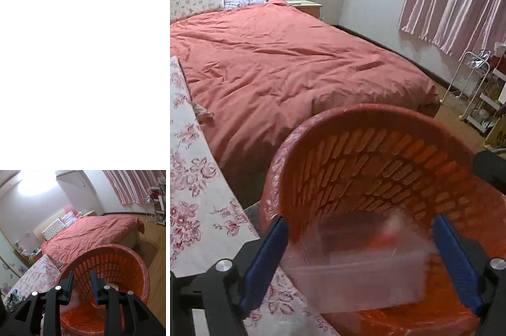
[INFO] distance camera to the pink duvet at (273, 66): 83.3 centimeters
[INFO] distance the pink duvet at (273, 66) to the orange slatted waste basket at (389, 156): 71.4 centimeters
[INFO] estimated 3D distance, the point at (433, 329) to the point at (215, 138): 56.8 centimeters
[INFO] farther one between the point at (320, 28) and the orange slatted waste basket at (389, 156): the point at (320, 28)
